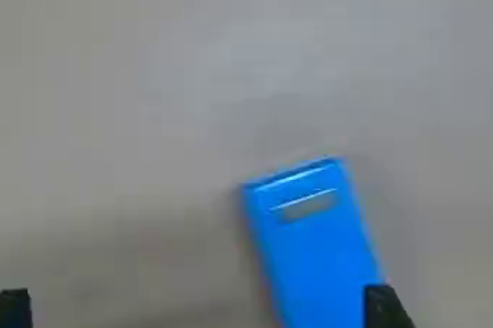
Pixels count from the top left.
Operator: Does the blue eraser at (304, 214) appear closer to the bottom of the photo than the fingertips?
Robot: no
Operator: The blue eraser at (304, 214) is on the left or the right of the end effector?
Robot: right
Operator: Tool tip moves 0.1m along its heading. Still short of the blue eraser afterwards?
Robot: yes
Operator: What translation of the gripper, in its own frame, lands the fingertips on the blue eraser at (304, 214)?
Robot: right 0.044m; down 0.022m; forward 0.129m
